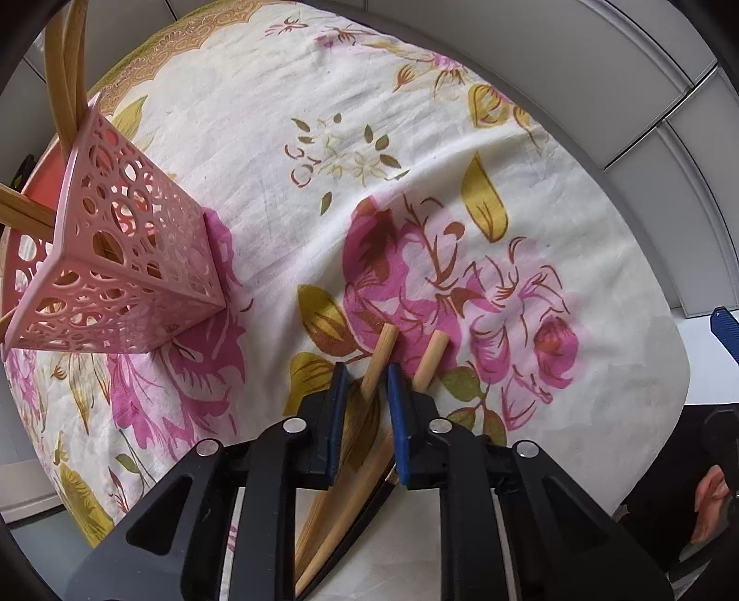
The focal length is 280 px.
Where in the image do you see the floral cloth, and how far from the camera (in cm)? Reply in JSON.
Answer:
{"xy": [287, 139], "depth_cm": 14.8}

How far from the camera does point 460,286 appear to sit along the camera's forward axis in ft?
0.439

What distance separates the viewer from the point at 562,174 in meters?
0.141

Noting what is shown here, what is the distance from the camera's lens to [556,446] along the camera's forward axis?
12.0 centimetres

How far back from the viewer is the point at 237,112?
15.3 cm

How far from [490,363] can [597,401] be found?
0.271ft

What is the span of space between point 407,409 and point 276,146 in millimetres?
158

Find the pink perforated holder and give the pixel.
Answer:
(125, 259)

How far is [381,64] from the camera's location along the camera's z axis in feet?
0.516

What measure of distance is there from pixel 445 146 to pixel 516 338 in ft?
0.368

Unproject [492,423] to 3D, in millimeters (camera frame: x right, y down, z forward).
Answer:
(61, 60, 123)

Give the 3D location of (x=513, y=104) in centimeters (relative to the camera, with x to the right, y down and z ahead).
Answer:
(10.5, -14.5, 15.1)

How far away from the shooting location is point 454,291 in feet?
0.438

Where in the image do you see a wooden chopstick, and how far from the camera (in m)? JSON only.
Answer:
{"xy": [382, 349], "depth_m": 0.127}

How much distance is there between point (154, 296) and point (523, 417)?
175mm

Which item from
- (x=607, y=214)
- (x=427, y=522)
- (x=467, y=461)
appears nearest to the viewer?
(x=467, y=461)

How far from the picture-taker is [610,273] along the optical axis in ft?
0.430

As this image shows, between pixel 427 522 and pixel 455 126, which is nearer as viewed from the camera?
pixel 427 522

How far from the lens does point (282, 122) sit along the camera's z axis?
0.151 m

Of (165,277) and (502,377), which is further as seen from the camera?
(502,377)
